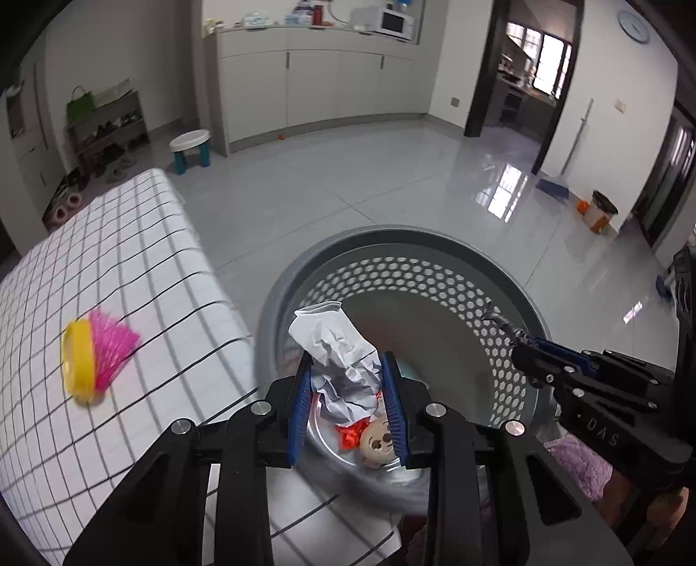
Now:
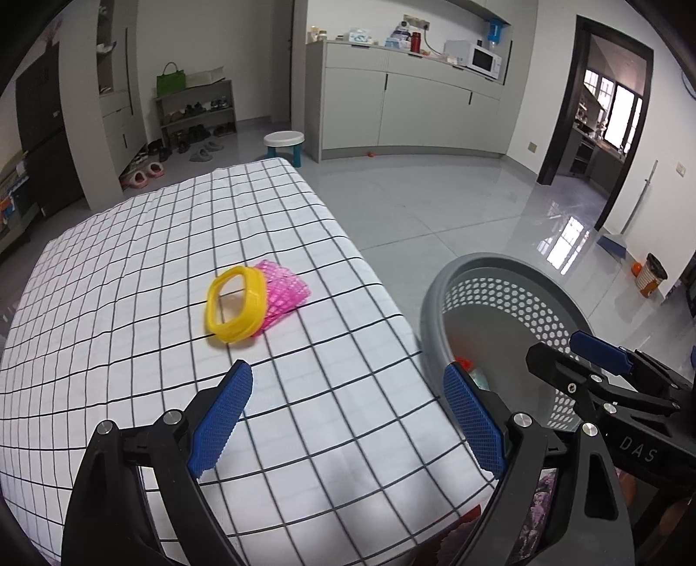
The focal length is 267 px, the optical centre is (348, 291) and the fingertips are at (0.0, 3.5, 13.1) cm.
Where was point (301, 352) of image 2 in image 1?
[138, 404]
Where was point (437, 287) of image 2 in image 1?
[277, 288]
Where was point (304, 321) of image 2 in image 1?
[140, 367]
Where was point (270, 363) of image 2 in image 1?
[116, 419]
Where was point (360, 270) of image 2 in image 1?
[198, 289]
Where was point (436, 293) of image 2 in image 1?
[274, 299]
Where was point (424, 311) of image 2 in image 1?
[261, 327]
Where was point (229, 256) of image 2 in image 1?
[88, 301]
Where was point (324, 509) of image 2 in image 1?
out of view
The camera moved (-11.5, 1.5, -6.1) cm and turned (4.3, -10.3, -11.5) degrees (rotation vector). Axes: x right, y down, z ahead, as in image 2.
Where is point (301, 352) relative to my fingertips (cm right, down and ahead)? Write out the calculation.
In image 1: (138, 404)
Lens distortion: too large to triangulate
Depth ≈ 23.7 cm
Right of the camera ≈ -4.3 cm
Down from the camera ≈ 5.6 cm
From the fingertips = (right, down, depth) - fingertips = (-4.3, 5.6, 23.7) - (0.0, 3.5, 13.1) = (-4.3, 2.1, 10.6) cm
Between the fingers? no
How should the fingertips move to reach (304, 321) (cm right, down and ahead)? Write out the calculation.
In image 1: (140, 367)
Lens distortion: too large to triangulate
Depth ≈ 25.9 cm
Right of the camera = (x - centre x) · depth / focal length = (304 - 348) · 25.9 / 267 = -4.3 cm
Down from the camera = (y - centre y) · depth / focal length = (321 - 291) · 25.9 / 267 = 2.9 cm
From the fingertips = (right, down, depth) - fingertips = (-4.3, 2.9, 25.9) - (0.0, 3.5, 13.1) = (-4.3, -0.6, 12.8) cm
Between the fingers? no
